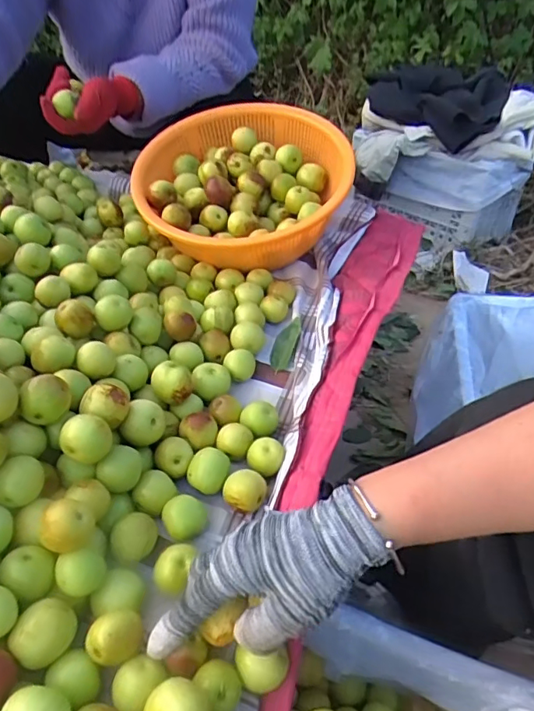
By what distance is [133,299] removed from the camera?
20.63 inches

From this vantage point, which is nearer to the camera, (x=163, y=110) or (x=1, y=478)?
(x=1, y=478)

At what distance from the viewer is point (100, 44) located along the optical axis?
89.1 cm

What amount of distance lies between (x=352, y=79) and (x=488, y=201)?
0.80 m

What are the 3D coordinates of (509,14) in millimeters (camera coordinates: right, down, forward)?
(786, -1107, 1696)

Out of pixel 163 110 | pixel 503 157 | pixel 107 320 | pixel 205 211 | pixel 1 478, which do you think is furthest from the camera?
pixel 503 157

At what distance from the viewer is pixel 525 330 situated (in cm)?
82.4

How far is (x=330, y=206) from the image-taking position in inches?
22.81

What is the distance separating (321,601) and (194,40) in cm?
80.3

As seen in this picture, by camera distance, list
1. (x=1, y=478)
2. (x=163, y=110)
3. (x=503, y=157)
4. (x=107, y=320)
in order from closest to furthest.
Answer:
1. (x=1, y=478)
2. (x=107, y=320)
3. (x=163, y=110)
4. (x=503, y=157)

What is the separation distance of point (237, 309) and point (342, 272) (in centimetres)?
15.4

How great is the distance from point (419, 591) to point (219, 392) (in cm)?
26.1

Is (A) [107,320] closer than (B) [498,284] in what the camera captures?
Yes

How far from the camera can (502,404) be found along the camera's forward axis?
41.5 cm

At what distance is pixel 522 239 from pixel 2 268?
1.32 m

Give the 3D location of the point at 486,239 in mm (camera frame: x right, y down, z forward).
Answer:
(599, -317, 1426)

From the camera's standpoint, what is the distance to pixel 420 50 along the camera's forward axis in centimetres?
164.3

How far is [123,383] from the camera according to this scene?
17.52 inches

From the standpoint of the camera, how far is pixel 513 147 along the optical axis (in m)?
1.27

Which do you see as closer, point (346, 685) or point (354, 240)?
point (346, 685)

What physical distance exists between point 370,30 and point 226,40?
3.884ft

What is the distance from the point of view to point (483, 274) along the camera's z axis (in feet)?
4.28

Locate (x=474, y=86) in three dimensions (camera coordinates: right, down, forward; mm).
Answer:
(532, -690, 1341)
